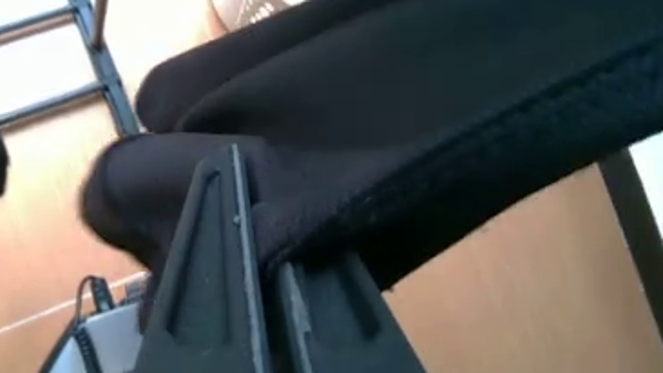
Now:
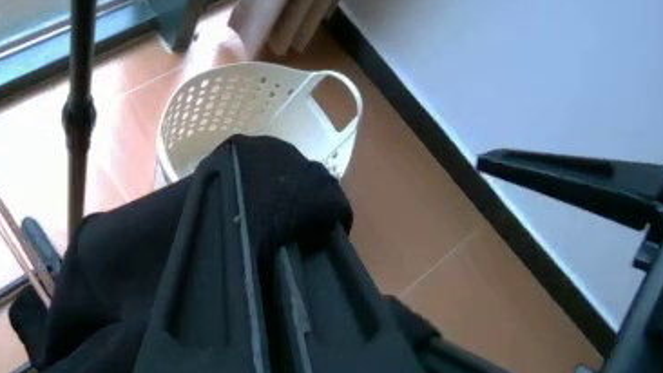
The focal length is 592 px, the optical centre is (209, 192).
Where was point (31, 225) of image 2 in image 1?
out of view
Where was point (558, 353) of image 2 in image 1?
[593, 259]
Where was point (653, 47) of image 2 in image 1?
out of view
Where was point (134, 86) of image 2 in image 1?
out of view
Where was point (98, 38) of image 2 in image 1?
out of view
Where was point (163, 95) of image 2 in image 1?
out of view
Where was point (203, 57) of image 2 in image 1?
out of view
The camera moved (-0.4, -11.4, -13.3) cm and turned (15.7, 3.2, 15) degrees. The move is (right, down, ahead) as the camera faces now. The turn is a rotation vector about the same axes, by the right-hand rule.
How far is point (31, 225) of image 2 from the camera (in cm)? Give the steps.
In image 1: out of view, so can't triangulate
Depth ≈ 130.9 cm
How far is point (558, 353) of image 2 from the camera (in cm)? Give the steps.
In image 1: (593, 259)
Lens distortion: small
Without the rotation = (593, 259) rotated by (-15.7, -3.2, -15) degrees = (589, 323)
Shift in x = 589 − 558 = 31 px
Pixels from centre = 589 − 209 = 380 px
Depth = (focal length × move right − pixels from centre × move ahead) / shift = (592 × (-0.4) − 380 × (-13.3)) / 31 = (-236.8 − (-5054)) / 31 = 4817.2 / 31 = 155.4 cm
